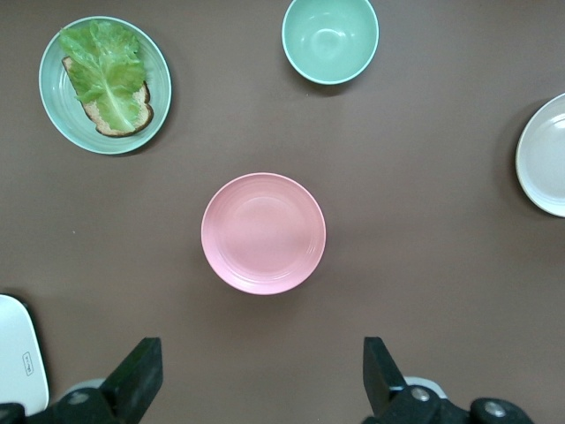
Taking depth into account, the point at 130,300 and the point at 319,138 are 42 centimetres apart.
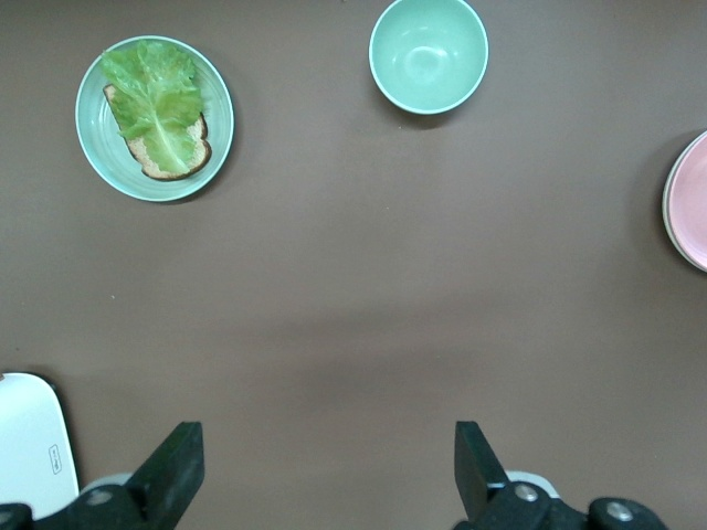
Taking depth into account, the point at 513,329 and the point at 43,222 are 65 centimetres apart.
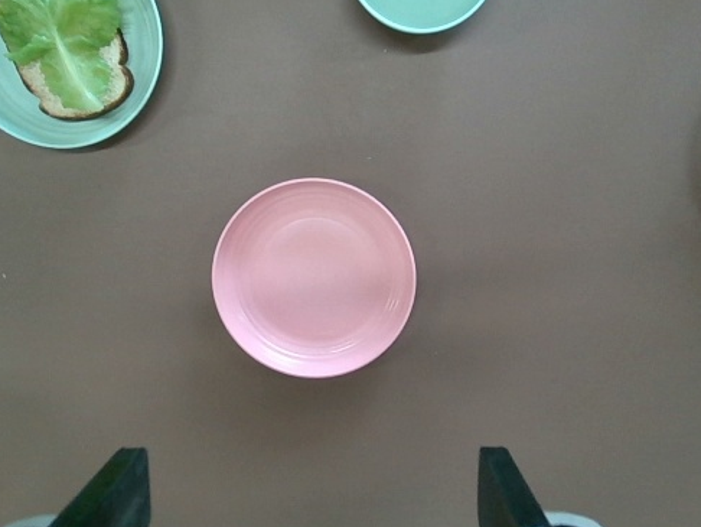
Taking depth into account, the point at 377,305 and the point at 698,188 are 34 centimetres apart.
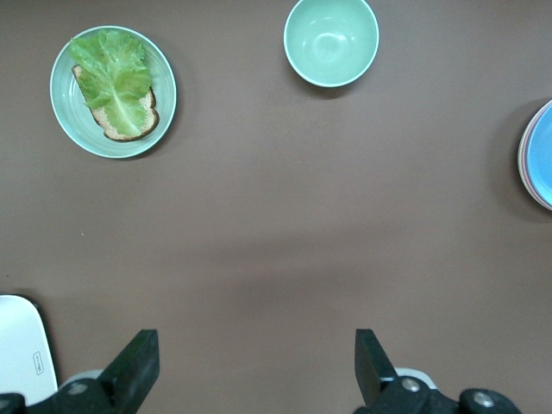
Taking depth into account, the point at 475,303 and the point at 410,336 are 12 centimetres apart.
